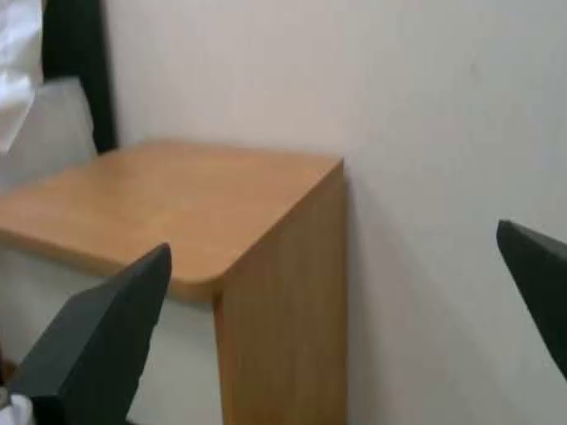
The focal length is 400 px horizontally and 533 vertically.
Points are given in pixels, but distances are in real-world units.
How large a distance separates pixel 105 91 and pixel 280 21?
380mm

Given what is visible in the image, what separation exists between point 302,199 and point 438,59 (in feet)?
0.76

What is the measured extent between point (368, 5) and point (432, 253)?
28.3 centimetres

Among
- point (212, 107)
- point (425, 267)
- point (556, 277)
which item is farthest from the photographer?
point (212, 107)

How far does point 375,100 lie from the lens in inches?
22.53

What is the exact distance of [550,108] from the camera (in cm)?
47.4

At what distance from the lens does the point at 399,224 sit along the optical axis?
600 mm

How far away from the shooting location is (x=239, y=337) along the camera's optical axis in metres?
0.38

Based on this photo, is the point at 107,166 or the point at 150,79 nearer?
the point at 107,166

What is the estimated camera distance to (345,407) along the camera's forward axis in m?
0.73

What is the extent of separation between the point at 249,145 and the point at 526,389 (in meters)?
0.51

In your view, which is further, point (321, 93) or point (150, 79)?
point (150, 79)

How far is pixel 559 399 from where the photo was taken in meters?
0.55

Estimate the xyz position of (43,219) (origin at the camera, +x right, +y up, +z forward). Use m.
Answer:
(-0.270, -0.006, 0.467)

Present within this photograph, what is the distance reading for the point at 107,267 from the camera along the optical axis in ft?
1.25

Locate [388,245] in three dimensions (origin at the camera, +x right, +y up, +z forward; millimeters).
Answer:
(163, -38, 617)

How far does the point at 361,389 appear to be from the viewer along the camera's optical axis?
71.2cm

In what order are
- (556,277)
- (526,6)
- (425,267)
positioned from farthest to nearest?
1. (425,267)
2. (526,6)
3. (556,277)

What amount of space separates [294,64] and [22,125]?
422 mm

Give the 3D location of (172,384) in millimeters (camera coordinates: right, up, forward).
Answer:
(-111, -130, 413)

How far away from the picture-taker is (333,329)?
62.8cm

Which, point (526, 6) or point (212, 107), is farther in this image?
point (212, 107)

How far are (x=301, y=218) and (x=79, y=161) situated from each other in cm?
47.0
